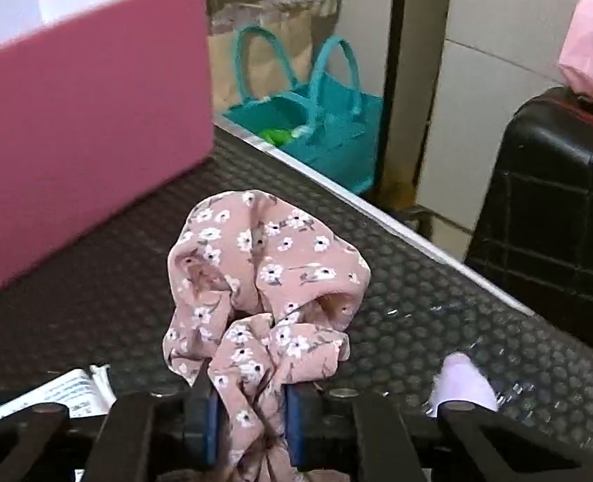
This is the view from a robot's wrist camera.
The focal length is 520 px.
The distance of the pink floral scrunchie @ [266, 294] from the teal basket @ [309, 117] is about 80.5 cm.
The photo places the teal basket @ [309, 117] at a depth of 90.9 cm.
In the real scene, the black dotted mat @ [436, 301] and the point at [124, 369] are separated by 13.6 cm, point to point.
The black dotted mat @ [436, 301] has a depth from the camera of 22.8 cm.
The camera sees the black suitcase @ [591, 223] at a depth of 61.3 cm.
